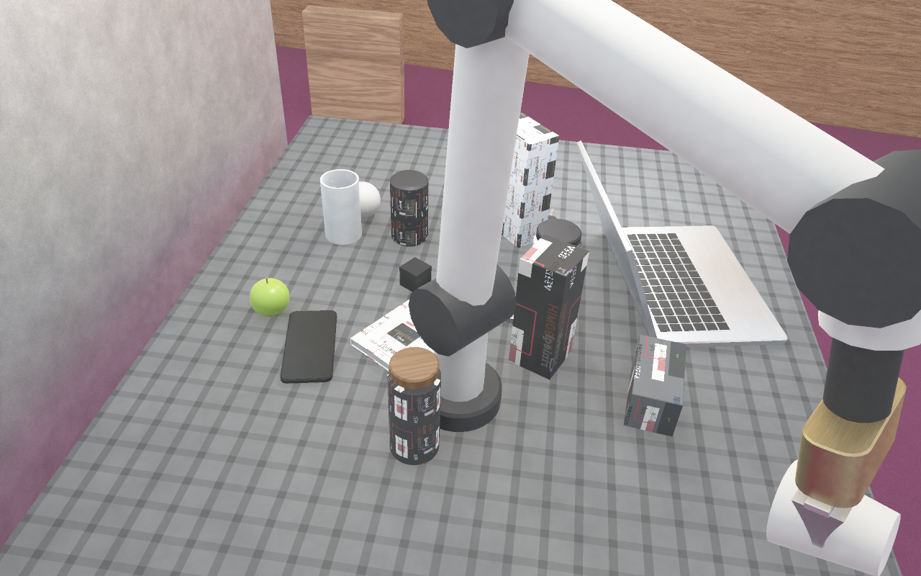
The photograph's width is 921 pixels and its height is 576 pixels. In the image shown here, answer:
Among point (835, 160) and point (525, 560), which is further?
point (525, 560)

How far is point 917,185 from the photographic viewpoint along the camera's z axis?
1.480ft

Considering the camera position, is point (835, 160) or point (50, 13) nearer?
point (835, 160)

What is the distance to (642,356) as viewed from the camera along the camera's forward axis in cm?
98.9

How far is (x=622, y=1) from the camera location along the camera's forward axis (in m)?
3.184

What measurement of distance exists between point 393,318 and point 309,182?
467 mm

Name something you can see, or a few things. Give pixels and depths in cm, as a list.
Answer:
- jar (414,405): 83.2 cm
- cup (847,542): 57.7 cm

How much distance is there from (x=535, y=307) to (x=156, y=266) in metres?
0.649

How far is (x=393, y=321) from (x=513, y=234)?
307mm

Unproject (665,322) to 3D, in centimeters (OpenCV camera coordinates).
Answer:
(32.0, 5.3, 112.3)

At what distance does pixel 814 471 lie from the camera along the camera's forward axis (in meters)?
0.533

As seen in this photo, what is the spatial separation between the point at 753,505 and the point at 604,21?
625mm

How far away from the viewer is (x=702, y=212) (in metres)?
1.404

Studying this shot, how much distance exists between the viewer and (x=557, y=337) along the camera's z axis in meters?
0.987

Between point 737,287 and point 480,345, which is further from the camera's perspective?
point 737,287

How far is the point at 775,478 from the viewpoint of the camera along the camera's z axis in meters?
0.913

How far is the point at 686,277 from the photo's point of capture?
3.994 ft

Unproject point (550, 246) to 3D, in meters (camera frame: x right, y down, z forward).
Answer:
(0.120, -0.056, 0.966)
